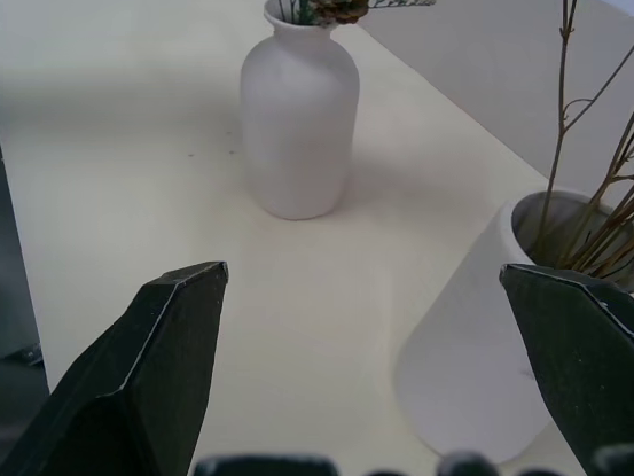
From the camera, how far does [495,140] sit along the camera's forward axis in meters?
0.45

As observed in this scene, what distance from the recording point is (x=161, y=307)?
0.231 ft

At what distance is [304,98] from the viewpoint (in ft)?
0.89

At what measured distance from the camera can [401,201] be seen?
37.9 cm

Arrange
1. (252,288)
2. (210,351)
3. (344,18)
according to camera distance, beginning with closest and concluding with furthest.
(210,351)
(344,18)
(252,288)

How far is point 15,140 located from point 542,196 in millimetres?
400

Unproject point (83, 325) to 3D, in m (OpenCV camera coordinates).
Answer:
(-0.139, 0.052, 0.271)

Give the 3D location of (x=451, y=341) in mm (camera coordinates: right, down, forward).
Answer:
(60, 46, 202)

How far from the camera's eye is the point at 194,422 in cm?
7.8

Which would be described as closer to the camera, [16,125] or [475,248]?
[475,248]

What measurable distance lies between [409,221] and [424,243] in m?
0.03

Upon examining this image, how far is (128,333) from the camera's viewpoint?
0.07 meters

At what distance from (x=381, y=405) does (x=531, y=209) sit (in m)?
0.14

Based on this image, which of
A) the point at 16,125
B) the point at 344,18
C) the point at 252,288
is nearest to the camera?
the point at 344,18

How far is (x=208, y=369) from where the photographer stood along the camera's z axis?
88 mm

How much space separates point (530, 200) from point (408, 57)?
0.41 m

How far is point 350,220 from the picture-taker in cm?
35.6

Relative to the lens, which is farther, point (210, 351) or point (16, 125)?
point (16, 125)

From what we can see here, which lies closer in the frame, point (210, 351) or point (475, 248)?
point (210, 351)

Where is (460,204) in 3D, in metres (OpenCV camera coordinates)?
(0.123, -0.029, 0.384)

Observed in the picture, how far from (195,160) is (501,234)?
0.28 metres

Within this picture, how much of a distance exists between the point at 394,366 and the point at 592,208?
14.8 centimetres

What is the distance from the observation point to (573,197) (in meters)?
0.17
